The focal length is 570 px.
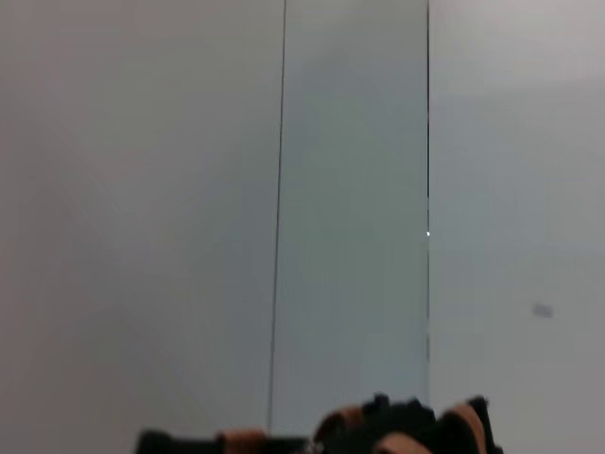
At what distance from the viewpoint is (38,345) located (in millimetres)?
523

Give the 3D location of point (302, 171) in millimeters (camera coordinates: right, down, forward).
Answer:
(9, -86, 852)

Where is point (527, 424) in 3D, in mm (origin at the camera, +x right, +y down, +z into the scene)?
(363, 306, 916)

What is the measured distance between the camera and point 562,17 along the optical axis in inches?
38.23

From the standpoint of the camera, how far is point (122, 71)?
0.61 meters

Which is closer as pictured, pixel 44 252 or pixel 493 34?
pixel 44 252

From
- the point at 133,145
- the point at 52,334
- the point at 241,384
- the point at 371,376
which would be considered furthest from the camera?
the point at 371,376

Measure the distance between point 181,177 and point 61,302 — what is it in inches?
7.82

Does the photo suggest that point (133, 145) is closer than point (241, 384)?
Yes

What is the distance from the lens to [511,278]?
95.6 centimetres

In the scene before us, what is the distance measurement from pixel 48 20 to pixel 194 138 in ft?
0.65

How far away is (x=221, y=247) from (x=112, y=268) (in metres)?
0.16

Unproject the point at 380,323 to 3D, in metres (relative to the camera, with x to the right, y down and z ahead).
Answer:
(0.139, 0.154, 0.950)

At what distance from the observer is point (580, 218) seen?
2.987 ft

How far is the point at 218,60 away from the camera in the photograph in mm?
728

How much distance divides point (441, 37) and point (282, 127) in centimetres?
44.2

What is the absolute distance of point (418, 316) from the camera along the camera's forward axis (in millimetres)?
1010

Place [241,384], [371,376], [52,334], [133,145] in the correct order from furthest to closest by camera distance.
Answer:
[371,376]
[241,384]
[133,145]
[52,334]

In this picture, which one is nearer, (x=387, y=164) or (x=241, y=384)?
(x=241, y=384)

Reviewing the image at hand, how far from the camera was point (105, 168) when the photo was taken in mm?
587

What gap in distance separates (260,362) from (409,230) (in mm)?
399

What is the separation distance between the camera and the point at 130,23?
2.052 feet

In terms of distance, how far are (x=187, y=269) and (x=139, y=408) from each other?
159 mm
